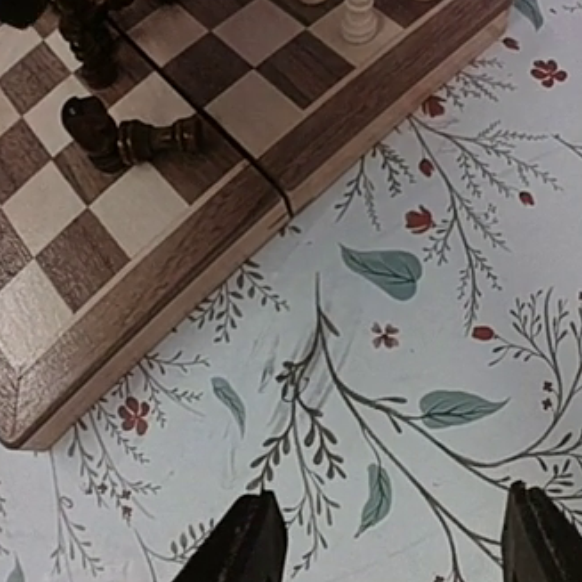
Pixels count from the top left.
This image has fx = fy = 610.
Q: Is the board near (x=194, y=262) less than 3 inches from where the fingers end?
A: no
